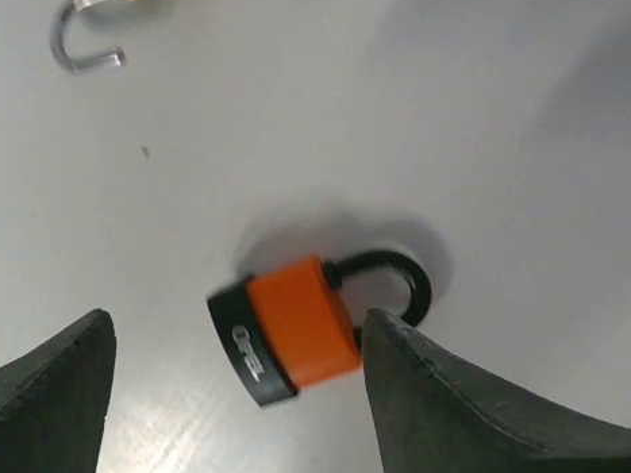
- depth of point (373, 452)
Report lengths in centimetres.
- 22.8 cm.
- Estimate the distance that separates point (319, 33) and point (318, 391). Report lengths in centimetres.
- 13.1 cm.
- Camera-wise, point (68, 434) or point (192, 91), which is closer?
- Point (68, 434).
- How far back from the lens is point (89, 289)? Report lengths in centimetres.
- 24.3 cm.
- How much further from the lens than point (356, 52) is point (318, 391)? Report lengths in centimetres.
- 3.6 cm.
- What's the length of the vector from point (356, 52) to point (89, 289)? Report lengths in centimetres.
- 14.7 cm.
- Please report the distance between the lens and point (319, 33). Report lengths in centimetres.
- 19.2 cm.
